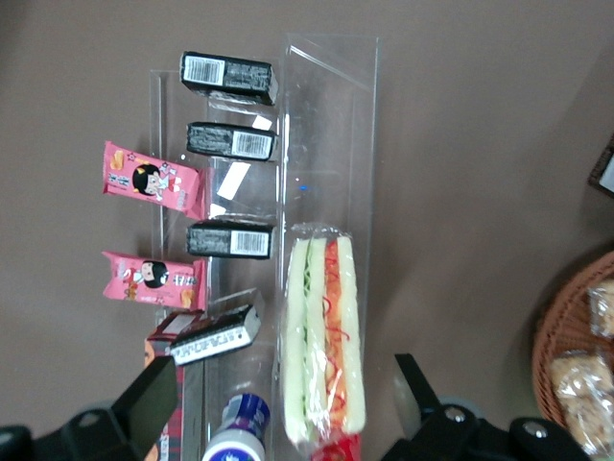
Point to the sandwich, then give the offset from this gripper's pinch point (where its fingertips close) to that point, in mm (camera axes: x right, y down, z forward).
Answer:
[324,337], offset (19, 20, 101)

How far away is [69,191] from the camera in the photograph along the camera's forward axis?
465mm

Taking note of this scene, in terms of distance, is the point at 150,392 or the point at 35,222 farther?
the point at 35,222

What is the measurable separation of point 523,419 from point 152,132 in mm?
469

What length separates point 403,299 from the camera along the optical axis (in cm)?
47.4

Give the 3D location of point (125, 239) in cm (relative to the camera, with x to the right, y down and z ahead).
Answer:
(-23.8, 1.1, 47.1)

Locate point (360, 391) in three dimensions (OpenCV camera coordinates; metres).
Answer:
(0.031, 0.103, 0.236)

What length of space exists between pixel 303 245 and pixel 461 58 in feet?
1.021

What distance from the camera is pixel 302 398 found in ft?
0.760

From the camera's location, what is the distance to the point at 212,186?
422 millimetres

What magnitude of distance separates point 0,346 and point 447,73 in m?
0.676

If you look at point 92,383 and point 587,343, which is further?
point 92,383

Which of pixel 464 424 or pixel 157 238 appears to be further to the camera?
pixel 157 238

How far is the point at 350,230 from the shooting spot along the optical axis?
1.522 ft

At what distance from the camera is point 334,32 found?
17.05 inches

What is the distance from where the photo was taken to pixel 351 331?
0.258m

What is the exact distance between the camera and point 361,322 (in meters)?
0.474

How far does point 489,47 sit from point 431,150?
13.6 cm
